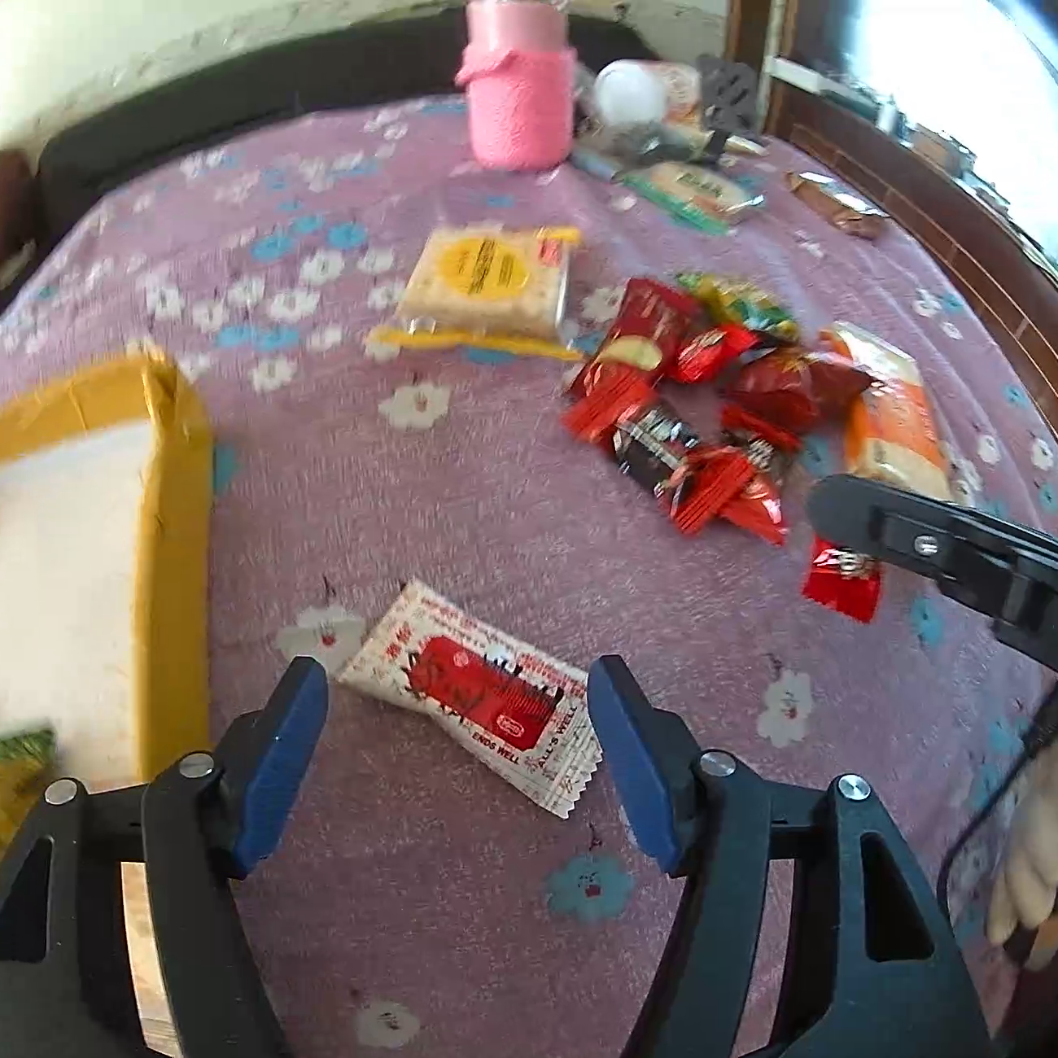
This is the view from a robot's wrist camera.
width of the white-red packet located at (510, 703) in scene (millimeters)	34
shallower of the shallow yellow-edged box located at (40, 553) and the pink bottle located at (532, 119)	shallow yellow-edged box
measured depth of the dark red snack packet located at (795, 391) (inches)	6.0
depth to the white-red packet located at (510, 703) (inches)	5.3
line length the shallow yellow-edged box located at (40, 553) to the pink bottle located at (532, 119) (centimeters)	39.7
